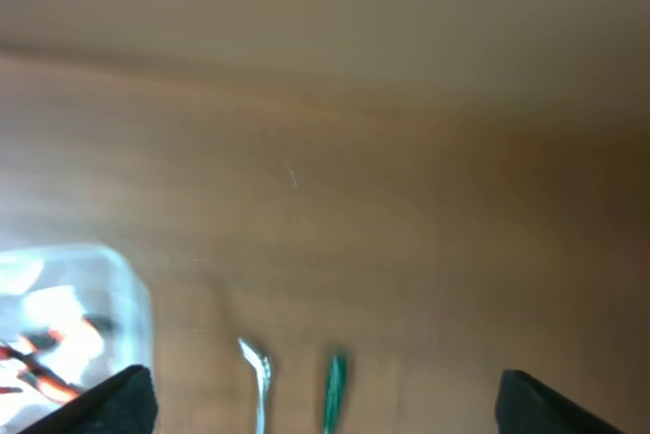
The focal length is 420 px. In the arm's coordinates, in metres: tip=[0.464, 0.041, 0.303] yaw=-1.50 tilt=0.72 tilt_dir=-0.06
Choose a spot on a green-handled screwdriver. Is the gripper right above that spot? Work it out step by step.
Green-handled screwdriver: pixel (336, 378)
Going straight down, the gripper lands at: (289, 362)
Gap right in the image ≈ 0.045 m
Gap up in the image ≈ -0.014 m
Image right, in the arm's axes = (cos(yaw), sin(yaw)) = (cos(-1.50), sin(-1.50)) = (0.071, -0.997)
Image up, in the arm's axes = (-sin(yaw), cos(yaw)) = (0.997, 0.071)
Move = gap right × image right + gap up × image up = 0.045 × (0.071, -0.997) + (-0.014) × (0.997, 0.071) = (-0.011, -0.046) m
New position = tip + move = (0.464, 0.041) + (-0.011, -0.046) = (0.453, -0.005) m
Distance to move = √((-0.011)² + (-0.046)²) = 0.047 m
Lined up (within 0.02 m)? 0.047 ≥ 0.02, so no
